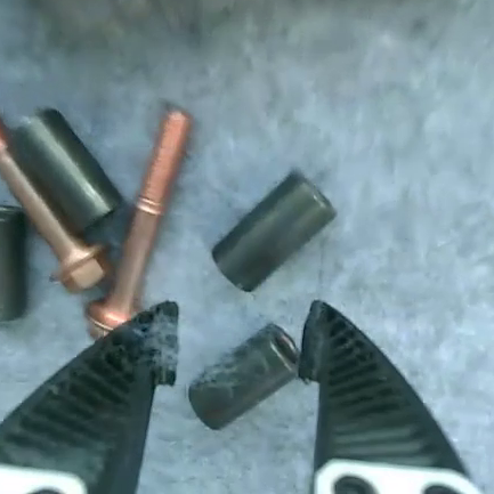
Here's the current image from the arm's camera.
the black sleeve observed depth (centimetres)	15
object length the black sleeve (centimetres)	4
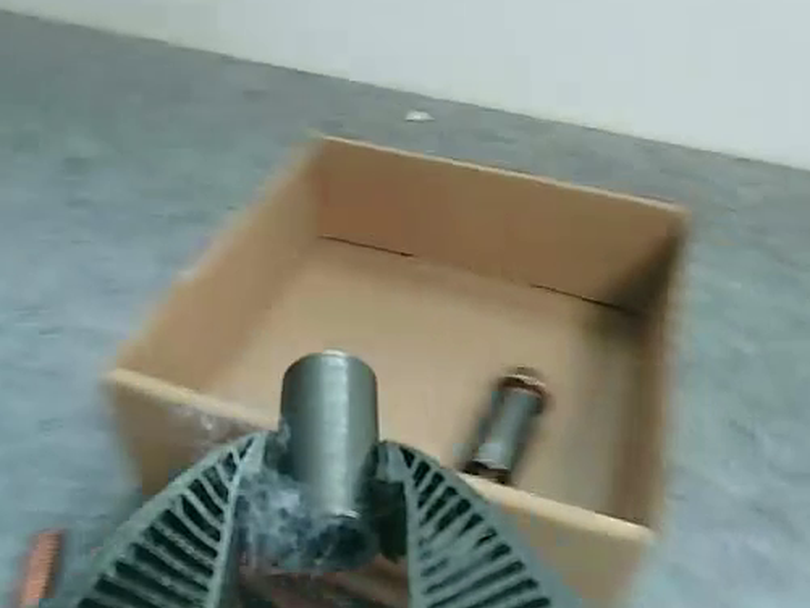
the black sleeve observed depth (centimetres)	12
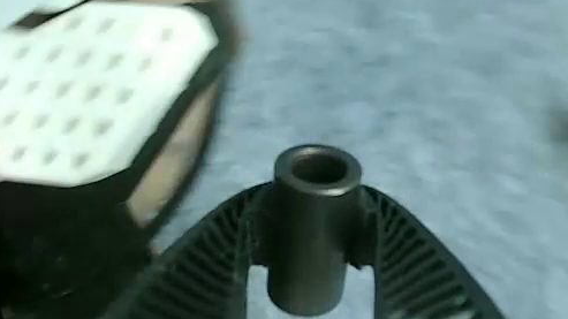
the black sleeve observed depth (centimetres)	11
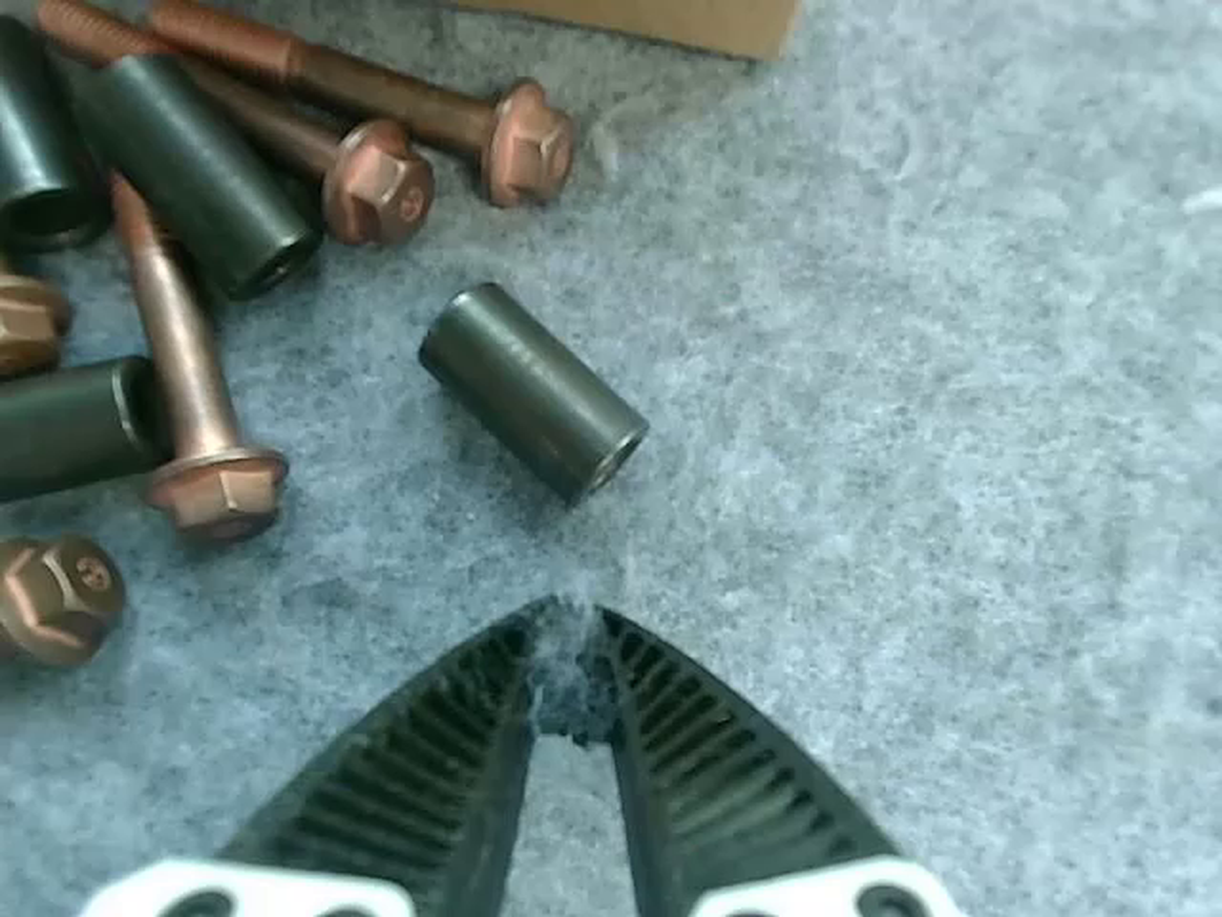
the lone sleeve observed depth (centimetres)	13
